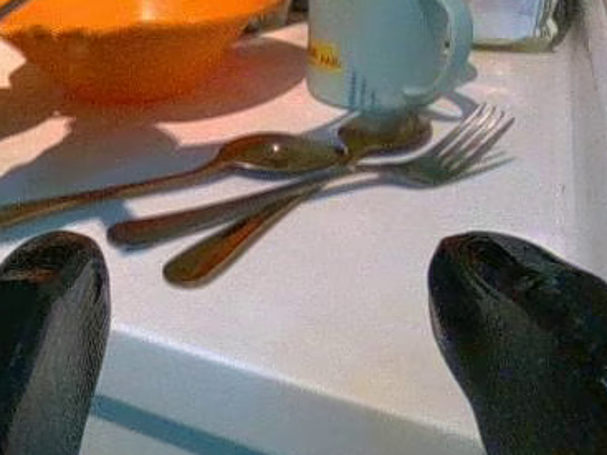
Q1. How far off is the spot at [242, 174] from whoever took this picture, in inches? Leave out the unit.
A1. 11.9

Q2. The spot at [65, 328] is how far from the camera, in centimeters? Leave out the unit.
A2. 7.9

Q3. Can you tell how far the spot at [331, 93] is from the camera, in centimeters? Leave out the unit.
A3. 37.7

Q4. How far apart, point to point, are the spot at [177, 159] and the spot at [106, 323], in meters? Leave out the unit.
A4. 0.213

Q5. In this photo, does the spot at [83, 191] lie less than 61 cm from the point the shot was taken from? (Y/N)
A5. Y.

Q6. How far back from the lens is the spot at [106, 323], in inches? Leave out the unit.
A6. 4.2

